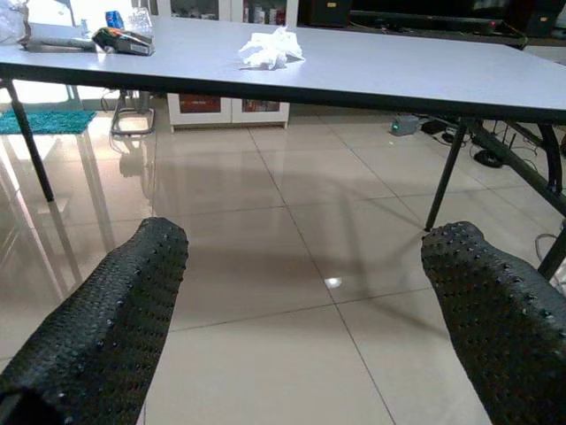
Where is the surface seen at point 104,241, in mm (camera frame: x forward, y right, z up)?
(1194, -599, -110)

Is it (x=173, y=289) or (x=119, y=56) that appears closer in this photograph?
(x=173, y=289)

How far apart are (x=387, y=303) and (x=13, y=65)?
3.273 feet

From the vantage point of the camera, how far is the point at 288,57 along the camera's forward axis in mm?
685

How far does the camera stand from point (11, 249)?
3.752ft

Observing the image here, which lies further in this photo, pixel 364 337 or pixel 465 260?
pixel 364 337

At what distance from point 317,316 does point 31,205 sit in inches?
44.54

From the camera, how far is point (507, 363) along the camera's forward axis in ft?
0.227

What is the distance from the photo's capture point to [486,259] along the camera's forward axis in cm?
7.7

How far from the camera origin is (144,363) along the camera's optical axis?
68 millimetres

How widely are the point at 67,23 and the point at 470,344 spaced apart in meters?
0.718

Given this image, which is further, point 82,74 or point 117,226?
point 117,226

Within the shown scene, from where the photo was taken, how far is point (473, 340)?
79mm

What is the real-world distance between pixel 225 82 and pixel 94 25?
1.264 ft

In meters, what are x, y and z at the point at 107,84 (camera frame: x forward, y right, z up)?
(0.548, -0.271, 0.190)

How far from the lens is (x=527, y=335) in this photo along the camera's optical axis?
0.211 feet

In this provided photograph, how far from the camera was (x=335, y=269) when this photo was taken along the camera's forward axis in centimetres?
114.0

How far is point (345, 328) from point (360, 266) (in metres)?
0.252

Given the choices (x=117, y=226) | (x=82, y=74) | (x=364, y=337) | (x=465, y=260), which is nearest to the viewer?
(x=465, y=260)

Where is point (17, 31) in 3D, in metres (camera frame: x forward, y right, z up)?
(0.613, -0.457, 0.303)

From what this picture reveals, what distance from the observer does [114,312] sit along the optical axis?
62mm

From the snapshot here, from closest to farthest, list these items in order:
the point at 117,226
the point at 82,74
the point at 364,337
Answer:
the point at 82,74 → the point at 364,337 → the point at 117,226
